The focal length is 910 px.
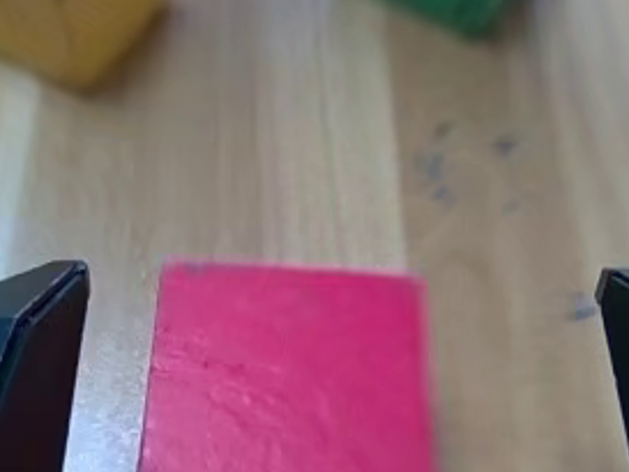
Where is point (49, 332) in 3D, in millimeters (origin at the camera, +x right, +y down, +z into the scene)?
(-32, 12, 107)

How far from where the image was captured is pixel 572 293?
0.189 m

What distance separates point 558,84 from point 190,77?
0.288 feet

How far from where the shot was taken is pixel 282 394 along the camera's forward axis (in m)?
0.130

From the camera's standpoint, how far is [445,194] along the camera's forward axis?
20.0cm

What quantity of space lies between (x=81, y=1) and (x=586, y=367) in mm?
126

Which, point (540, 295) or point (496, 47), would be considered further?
point (496, 47)

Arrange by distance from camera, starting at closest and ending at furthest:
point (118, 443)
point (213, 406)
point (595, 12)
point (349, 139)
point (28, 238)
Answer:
1. point (213, 406)
2. point (118, 443)
3. point (28, 238)
4. point (349, 139)
5. point (595, 12)

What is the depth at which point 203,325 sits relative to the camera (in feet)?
0.442

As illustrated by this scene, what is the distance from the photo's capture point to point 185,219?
0.189 meters

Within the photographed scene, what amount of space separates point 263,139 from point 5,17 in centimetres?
6.2

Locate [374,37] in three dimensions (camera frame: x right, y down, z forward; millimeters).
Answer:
(14, -48, 224)

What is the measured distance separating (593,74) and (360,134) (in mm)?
62

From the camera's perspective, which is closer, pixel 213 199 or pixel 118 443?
pixel 118 443

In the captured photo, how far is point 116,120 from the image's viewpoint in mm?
202

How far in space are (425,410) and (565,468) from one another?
2.01 inches

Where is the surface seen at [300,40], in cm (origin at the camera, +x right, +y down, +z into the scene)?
(-0.3, -4.7, 22.1)

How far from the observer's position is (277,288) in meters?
0.139

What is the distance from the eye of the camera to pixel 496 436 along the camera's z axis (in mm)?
170

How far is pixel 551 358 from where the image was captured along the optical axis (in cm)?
18.0

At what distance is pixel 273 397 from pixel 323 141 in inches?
3.46

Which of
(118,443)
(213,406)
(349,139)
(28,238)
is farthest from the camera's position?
(349,139)

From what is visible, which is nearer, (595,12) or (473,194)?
(473,194)
